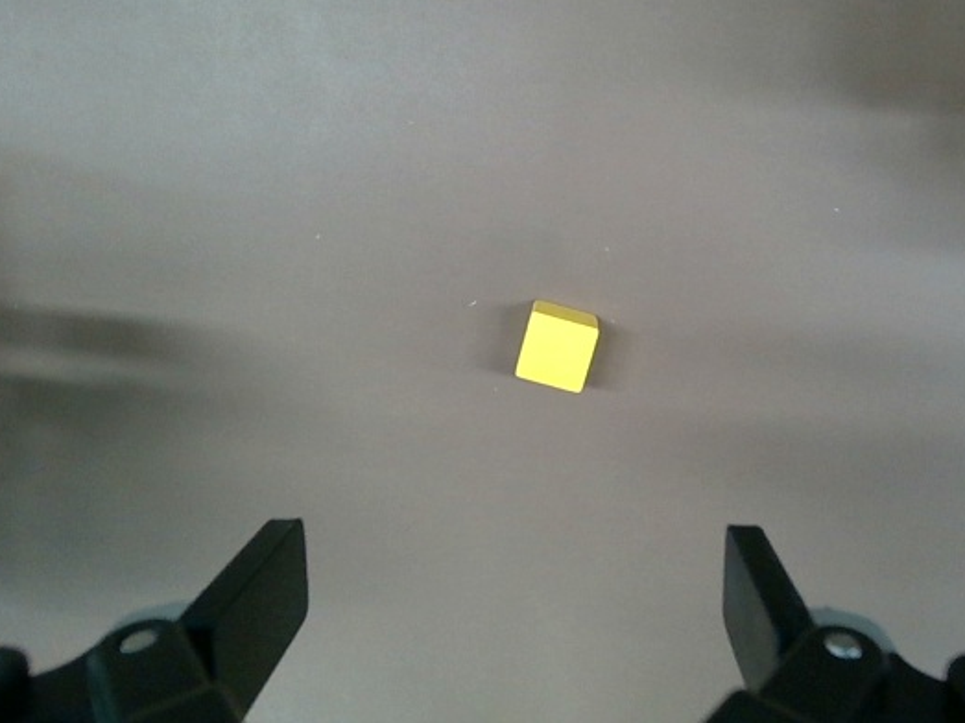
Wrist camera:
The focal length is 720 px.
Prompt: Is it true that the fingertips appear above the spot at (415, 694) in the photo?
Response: Yep.

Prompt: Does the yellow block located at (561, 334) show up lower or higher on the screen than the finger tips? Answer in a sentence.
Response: In the image, the yellow block located at (561, 334) appears higher than the finger tips.

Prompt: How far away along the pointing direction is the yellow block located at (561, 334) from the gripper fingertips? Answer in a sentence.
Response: The along-axis distance from the fingertips to the yellow block located at (561, 334) works out to 14 in.

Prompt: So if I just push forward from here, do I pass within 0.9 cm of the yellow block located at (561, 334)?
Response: Nope.

